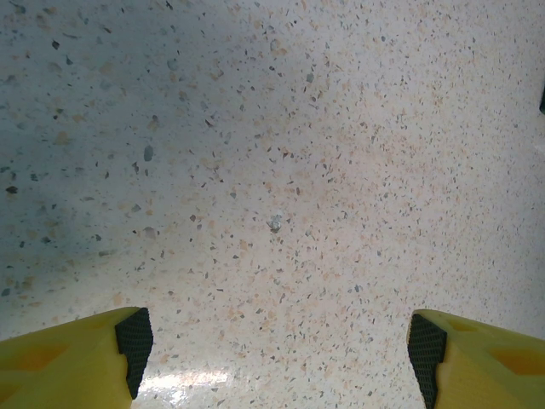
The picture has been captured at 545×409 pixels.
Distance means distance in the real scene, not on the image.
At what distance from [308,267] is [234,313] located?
4.5 centimetres

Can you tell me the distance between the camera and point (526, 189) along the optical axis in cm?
33.5

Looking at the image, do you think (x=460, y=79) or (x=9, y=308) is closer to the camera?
(x=9, y=308)

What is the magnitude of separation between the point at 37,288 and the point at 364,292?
0.16 meters

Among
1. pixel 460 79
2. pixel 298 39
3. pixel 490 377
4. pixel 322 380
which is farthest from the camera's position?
pixel 460 79

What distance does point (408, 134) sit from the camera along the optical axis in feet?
0.68

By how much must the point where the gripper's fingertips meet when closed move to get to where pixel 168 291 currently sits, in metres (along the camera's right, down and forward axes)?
(-0.041, -0.001, 0.034)

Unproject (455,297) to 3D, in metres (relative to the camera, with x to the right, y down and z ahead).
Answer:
(0.147, 0.075, 0.264)

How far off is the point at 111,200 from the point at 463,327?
110 millimetres

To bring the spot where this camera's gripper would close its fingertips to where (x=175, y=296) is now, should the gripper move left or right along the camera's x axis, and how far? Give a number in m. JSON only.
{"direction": "left", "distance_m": 0.039}

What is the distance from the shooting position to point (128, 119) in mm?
113

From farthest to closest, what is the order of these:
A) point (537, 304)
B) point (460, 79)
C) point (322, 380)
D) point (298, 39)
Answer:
point (537, 304)
point (460, 79)
point (322, 380)
point (298, 39)

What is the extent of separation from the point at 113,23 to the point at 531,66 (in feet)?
1.22

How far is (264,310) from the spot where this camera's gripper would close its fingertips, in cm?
6.3

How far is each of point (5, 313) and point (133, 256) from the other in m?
0.04

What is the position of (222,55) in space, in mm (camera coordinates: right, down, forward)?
(-20, -59, 131)

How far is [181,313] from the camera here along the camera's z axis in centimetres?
13.1

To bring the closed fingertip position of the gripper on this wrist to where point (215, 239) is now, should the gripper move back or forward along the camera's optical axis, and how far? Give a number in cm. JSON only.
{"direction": "forward", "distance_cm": 4.3}

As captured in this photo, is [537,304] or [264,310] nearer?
[264,310]

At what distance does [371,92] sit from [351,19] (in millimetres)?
39

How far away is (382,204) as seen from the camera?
0.652 ft

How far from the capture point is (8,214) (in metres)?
0.10

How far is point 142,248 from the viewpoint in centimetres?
12.0

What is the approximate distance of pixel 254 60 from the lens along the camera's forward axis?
0.14 meters

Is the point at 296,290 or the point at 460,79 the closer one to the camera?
the point at 296,290

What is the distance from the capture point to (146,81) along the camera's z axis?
0.12m

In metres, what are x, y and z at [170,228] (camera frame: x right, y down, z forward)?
(-0.038, 0.009, 0.125)
